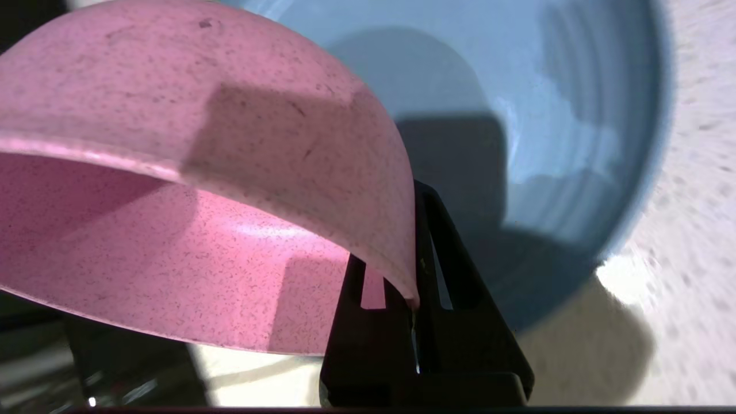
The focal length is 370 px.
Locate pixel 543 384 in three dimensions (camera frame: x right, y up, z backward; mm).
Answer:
(66, -65, -139)

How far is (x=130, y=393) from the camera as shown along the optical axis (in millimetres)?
211

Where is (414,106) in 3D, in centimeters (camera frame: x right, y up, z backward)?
(2.0, 4.6, -16.2)

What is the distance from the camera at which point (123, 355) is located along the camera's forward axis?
22.0 centimetres

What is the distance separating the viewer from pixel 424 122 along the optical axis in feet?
0.526

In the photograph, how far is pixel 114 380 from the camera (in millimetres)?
219

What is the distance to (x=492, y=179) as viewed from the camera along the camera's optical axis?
14.7 centimetres

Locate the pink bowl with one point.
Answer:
[241, 173]

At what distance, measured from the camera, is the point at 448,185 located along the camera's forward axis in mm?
155

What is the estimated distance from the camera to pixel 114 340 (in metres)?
0.224

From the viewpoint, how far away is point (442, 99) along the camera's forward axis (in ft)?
0.515
